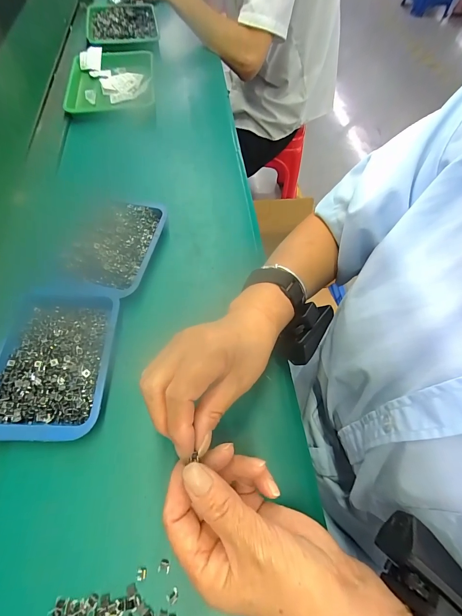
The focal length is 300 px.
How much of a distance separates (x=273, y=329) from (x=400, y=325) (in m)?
0.095

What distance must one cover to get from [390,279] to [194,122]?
0.701 m

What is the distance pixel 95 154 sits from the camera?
547 mm

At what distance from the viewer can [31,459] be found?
0.936 ft

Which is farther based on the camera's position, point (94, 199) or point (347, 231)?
point (94, 199)

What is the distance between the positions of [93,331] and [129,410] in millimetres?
96

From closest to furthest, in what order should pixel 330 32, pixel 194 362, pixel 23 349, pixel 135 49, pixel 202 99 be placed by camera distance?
pixel 194 362, pixel 23 349, pixel 135 49, pixel 202 99, pixel 330 32

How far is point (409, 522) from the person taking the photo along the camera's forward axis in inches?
8.37

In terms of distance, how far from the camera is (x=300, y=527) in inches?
8.19

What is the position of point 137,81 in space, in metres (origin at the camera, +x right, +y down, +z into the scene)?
(-0.187, -0.447, 0.563)

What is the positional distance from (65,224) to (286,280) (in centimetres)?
63.0

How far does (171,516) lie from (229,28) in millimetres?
874

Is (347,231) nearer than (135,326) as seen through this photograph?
Yes

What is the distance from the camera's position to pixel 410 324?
8.92 inches

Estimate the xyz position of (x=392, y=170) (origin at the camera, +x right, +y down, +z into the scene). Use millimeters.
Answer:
(134, -116, 254)

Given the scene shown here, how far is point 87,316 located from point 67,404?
0.320 feet

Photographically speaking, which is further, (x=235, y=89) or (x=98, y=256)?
(x=235, y=89)

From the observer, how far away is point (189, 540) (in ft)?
0.605

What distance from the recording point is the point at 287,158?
113.7 cm

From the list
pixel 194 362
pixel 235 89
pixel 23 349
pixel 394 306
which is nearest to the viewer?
pixel 194 362

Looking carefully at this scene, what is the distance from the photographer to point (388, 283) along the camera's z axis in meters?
0.252

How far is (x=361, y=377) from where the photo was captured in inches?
10.42

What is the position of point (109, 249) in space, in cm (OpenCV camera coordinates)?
(-15.0, -7.2, 35.4)
